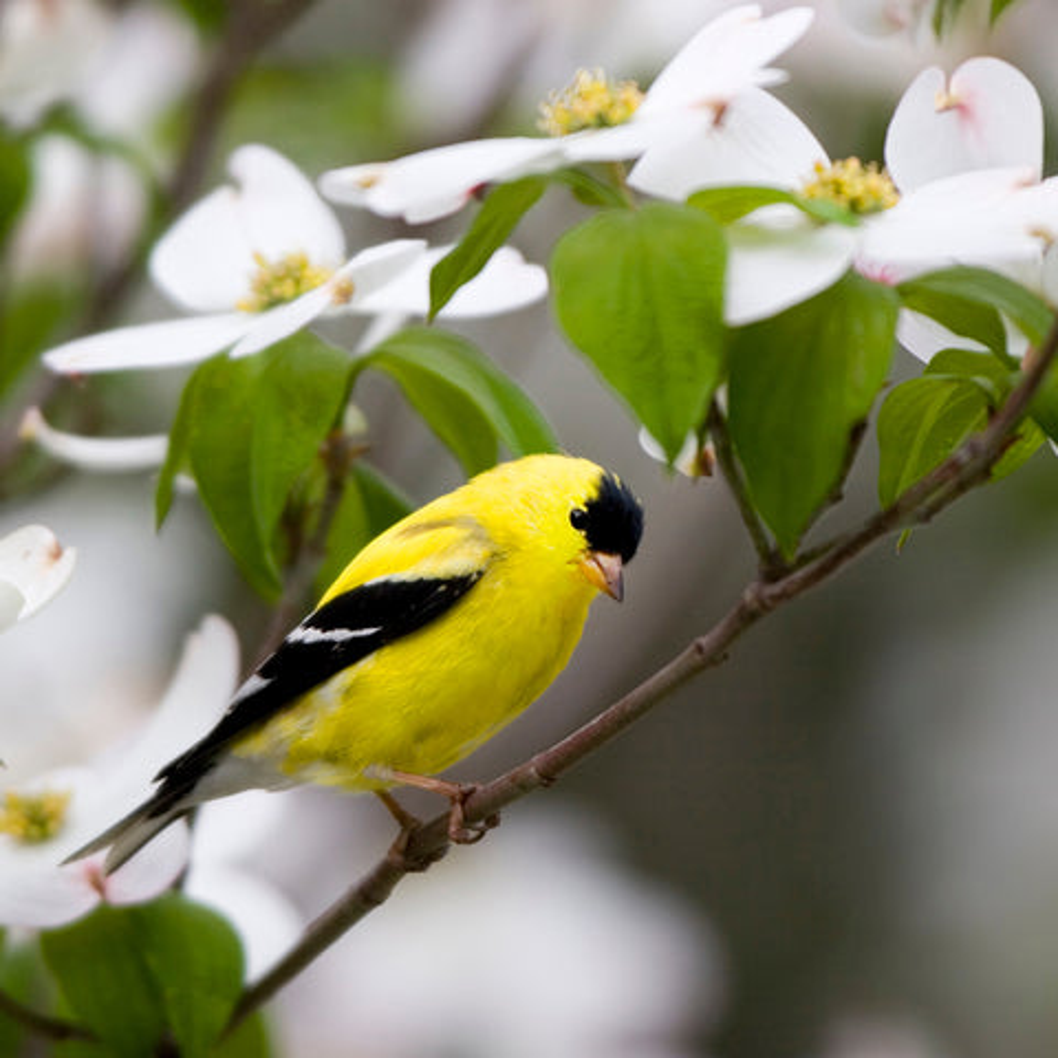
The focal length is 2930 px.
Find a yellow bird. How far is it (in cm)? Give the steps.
Location: (415, 646)
Edge pixels: (106, 867), (627, 492)
Apparent size = √((627 − 106)² + (867 − 492)²) = 642 px
Actual size ≈ 11.1 cm
Depth = focal length × actual size ÷ apparent size = 2930 × 11.1 ÷ 642 = 50.7 cm
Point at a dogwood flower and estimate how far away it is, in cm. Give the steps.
Location: (270, 274)
Edge pixels: (45, 353), (534, 265)
Apparent size = √((534 − 45)² + (353 − 265)²) = 497 px
Actual size ≈ 9.2 cm
Depth = focal length × actual size ÷ apparent size = 2930 × 9.2 ÷ 497 = 54.2 cm
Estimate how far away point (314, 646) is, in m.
0.501
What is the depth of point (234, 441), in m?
0.482
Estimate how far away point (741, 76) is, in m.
0.422
